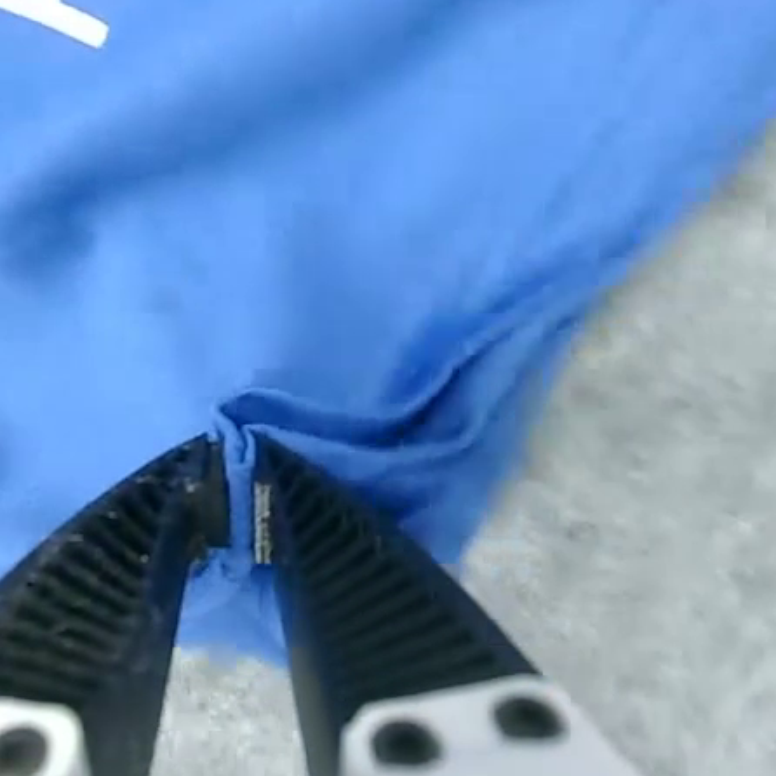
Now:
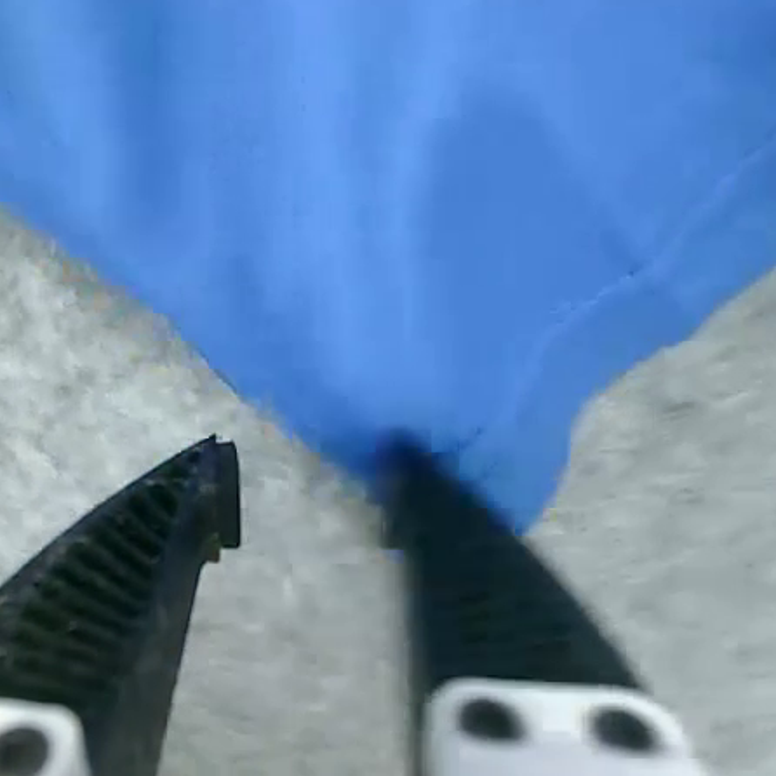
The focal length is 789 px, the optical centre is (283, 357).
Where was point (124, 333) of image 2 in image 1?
hidden
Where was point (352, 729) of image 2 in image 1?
out of view
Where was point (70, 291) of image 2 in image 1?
hidden
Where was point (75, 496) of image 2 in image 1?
hidden
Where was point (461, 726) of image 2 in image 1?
on the gripper
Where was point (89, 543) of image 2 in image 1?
on the gripper
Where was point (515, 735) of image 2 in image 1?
on the gripper
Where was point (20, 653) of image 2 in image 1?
on the gripper
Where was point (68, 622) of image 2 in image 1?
on the gripper
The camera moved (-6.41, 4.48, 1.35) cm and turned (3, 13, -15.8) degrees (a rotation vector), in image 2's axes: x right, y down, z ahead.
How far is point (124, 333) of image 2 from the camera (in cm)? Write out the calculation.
Match in image 1: hidden, so can't triangulate
Estimated depth ≈ 14.2 cm
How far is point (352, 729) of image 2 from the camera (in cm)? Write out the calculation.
Match in image 1: out of view, so can't triangulate
Estimated depth ≈ 18.3 cm
